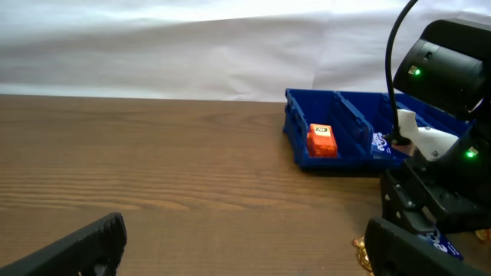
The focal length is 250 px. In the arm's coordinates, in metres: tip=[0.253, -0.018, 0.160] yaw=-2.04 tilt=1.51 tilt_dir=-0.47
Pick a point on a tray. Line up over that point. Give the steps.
Tray: pixel (301, 146)
Going straight down, the gripper lands: below the picture
Gap right in the picture ≈ 0.085 m
Gap up in the picture ≈ 0.265 m
Picture right, in the arm's axes = (cos(yaw), sin(yaw)) = (cos(-2.04), sin(-2.04)) = (-0.452, -0.892)
Picture up, in the arm's axes = (-sin(yaw), cos(yaw)) = (0.892, -0.452)
Move = gap right * picture right + gap up * picture up = 0.085 * (-0.452, -0.892) + 0.265 * (0.892, -0.452) = (0.198, -0.196) m
Target = tip + move = (0.253, -0.018) + (0.198, -0.196) = (0.451, -0.214) m
Distance to move = sqrt(0.198^2 + (-0.196)^2) = 0.279 m
Lined up before moving (within 0.02 m)? 0.279 >= 0.02, so no
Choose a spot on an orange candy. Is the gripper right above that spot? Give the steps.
Orange candy: pixel (321, 141)
Going straight down, the gripper lands: below the picture
Gap right in the picture ≈ 0.117 m
Gap up in the picture ≈ 0.279 m
Picture right, in the arm's axes = (cos(yaw), sin(yaw)) = (cos(-2.04), sin(-2.04)) = (-0.452, -0.892)
Picture up, in the arm's axes = (-sin(yaw), cos(yaw)) = (0.892, -0.452)
Move = gap right * picture right + gap up * picture up = 0.117 * (-0.452, -0.892) + 0.279 * (0.892, -0.452) = (0.196, -0.230) m
Target = tip + move = (0.253, -0.018) + (0.196, -0.230) = (0.449, -0.248) m
Distance to move = sqrt(0.196^2 + (-0.230)^2) = 0.302 m
Lined up (within 0.02 m)? 0.302 >= 0.02, so no
